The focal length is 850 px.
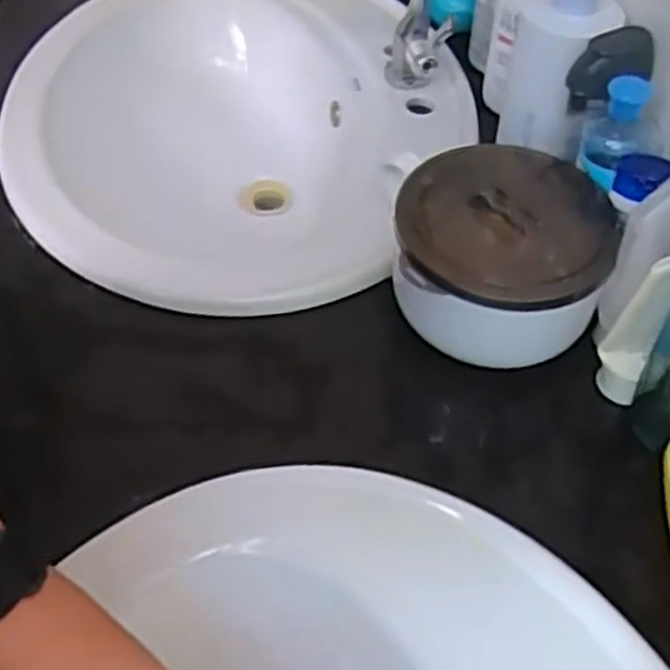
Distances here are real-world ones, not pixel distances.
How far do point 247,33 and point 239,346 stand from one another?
44.6 cm

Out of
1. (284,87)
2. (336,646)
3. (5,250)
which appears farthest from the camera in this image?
(284,87)

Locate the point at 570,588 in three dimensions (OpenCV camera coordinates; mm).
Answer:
(136, 144, 513)

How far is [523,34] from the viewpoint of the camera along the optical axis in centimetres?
65.3

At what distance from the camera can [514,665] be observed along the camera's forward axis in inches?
19.74

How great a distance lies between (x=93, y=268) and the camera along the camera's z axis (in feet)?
2.25

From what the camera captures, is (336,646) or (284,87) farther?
(284,87)

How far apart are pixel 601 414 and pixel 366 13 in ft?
1.77

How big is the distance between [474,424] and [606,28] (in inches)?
12.45

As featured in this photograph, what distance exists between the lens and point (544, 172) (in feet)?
2.08

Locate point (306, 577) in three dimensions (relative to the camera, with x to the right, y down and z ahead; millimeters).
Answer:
(-17, 141, 530)

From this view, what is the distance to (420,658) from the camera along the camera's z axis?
512 millimetres

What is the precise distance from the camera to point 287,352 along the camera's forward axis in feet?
2.08

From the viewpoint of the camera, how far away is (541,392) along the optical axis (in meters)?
0.62

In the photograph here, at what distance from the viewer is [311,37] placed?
0.90 m

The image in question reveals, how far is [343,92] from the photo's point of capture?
855 mm

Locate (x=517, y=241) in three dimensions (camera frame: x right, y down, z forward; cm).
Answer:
(12.6, -6.5, 57.6)

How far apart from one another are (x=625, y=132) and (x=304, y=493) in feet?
1.15

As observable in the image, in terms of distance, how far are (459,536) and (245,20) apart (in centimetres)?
64.8

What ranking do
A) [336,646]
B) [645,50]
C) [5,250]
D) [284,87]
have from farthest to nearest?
[284,87] → [5,250] → [645,50] → [336,646]

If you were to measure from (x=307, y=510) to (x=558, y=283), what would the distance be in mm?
214

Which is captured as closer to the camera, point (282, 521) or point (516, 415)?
point (282, 521)

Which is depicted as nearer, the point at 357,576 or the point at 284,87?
the point at 357,576
